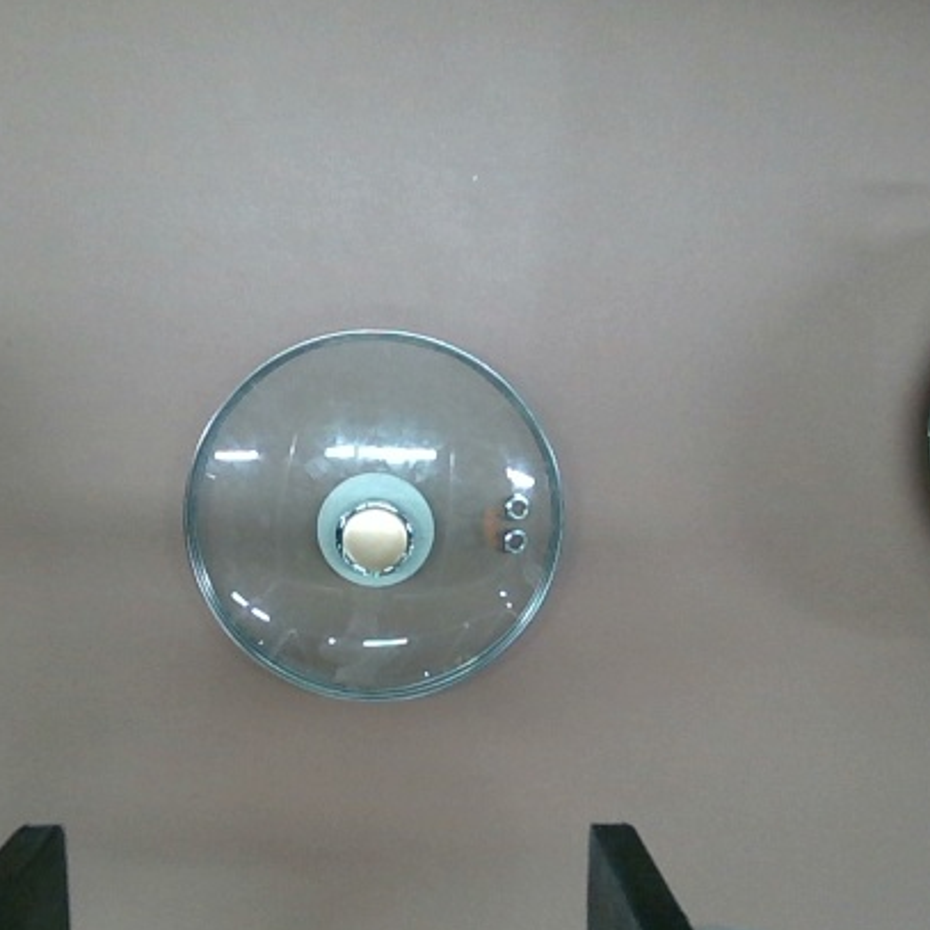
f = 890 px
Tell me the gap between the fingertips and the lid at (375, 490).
37.4cm
